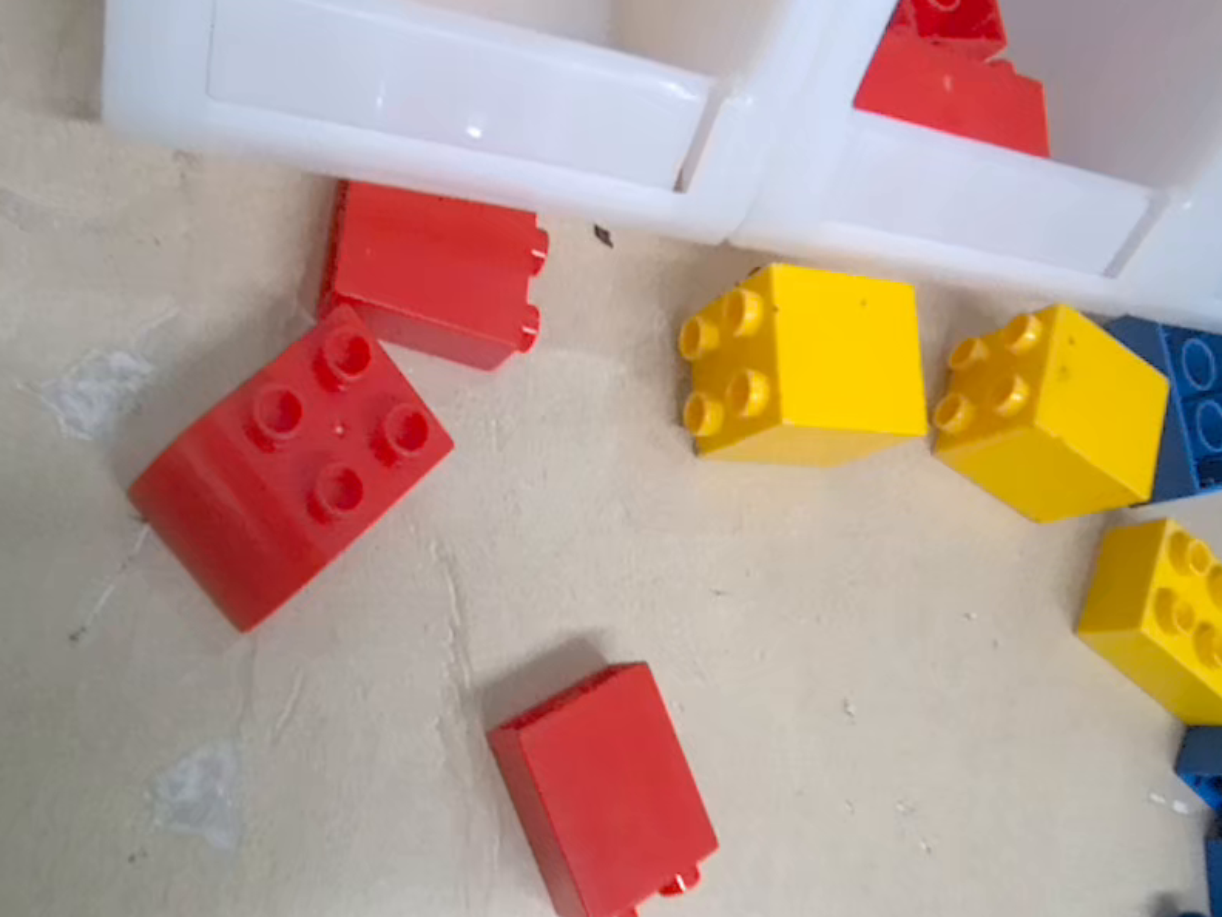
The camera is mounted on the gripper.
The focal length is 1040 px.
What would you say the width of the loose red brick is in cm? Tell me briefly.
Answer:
Approximately 3.4cm.
